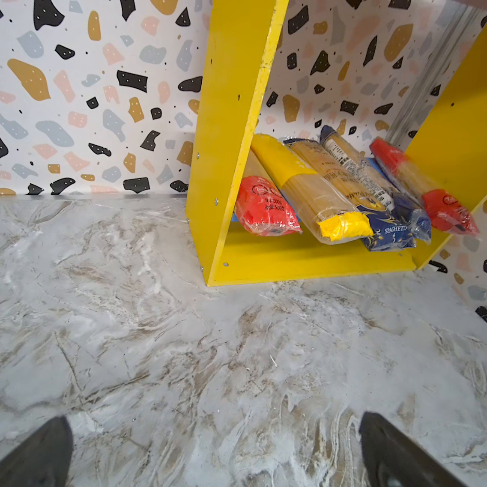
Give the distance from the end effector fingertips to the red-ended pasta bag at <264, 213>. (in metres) About 0.290 m.
